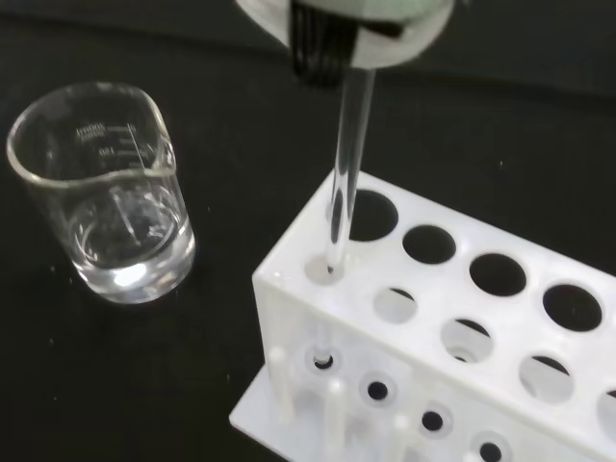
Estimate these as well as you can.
the depth at pixel (208, 75)? Answer: 434 millimetres
the depth at pixel (40, 72)? Answer: 437 millimetres
the depth at pixel (147, 445)? Answer: 277 millimetres
the depth at pixel (578, 254)? Answer: 338 millimetres
the depth at pixel (97, 339)? Answer: 309 millimetres
